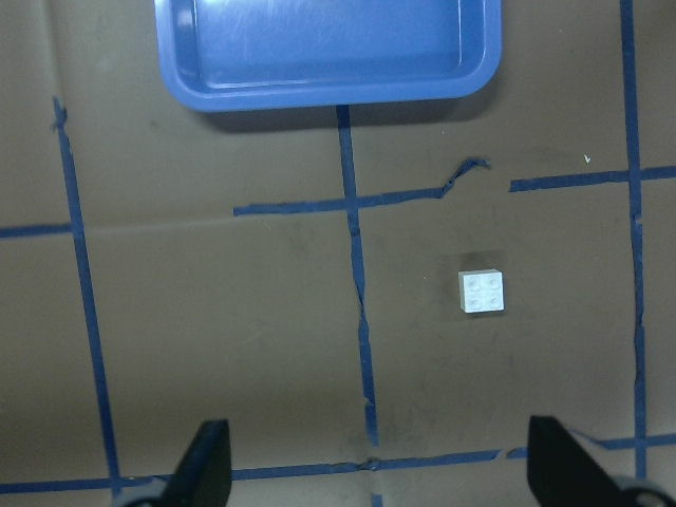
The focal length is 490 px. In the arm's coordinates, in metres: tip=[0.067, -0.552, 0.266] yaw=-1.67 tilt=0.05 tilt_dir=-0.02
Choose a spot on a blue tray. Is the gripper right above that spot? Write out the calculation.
Blue tray: at (233, 55)
Where the gripper would land: (356, 300)
Error right in the picture ~ -0.098 m
Error up in the picture ~ 0.209 m
Picture right, in the arm's axes = (cos(yaw), sin(yaw)) = (cos(-1.67), sin(-1.67)) = (-0.099, -0.995)
Picture up, in the arm's axes = (-sin(yaw), cos(yaw)) = (0.995, -0.099)
Move = error right * picture right + error up * picture up = -0.098 * (-0.099, -0.995) + 0.209 * (0.995, -0.099) = (0.218, 0.077) m
Goal = tip + move = (0.067, -0.552) + (0.218, 0.077) = (0.285, -0.475) m
Distance to move = sqrt(0.218**2 + 0.077**2) = 0.231 m
Lined up (within 0.02 m)? 0.231 >= 0.02, so no
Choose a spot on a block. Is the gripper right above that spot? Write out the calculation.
Block: at (480, 285)
Where the gripper would land: (356, 300)
Error right in the picture ~ 0.102 m
Error up in the picture ~ 0.014 m
Picture right, in the arm's axes = (cos(yaw), sin(yaw)) = (cos(-1.67), sin(-1.67)) = (-0.099, -0.995)
Picture up, in the arm's axes = (-sin(yaw), cos(yaw)) = (0.995, -0.099)
Move = error right * picture right + error up * picture up = 0.102 * (-0.099, -0.995) + 0.014 * (0.995, -0.099) = (0.004, -0.103) m
Goal = tip + move = (0.067, -0.552) + (0.004, -0.103) = (0.071, -0.655) m
Distance to move = sqrt(0.004**2 + (-0.103)**2) = 0.103 m
Lined up (within 0.02 m)? 0.103 >= 0.02, so no
